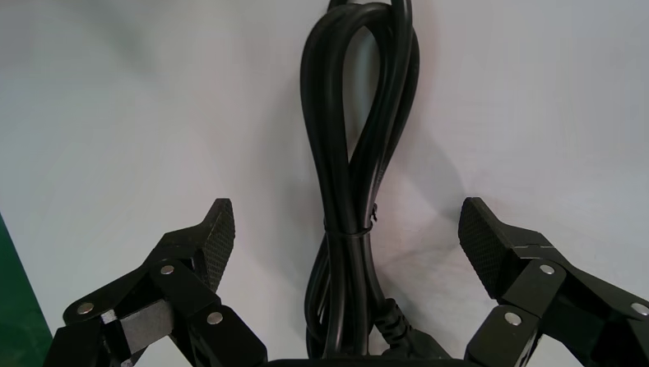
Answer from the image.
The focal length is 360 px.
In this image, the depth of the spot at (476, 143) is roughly fourteen centimetres.
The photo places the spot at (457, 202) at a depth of fifteen centimetres.
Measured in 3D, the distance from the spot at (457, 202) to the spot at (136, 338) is thirteen centimetres.
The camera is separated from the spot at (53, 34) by twenty centimetres.
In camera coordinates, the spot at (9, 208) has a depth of twenty-seven centimetres.
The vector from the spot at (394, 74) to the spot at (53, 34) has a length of nineteen centimetres.
